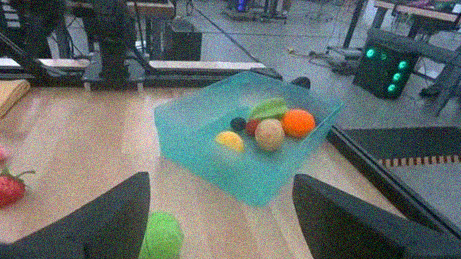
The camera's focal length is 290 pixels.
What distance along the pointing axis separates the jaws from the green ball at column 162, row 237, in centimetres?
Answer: 11.3 centimetres.
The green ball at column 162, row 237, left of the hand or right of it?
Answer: Left.
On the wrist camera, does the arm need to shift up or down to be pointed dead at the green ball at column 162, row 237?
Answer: Down.
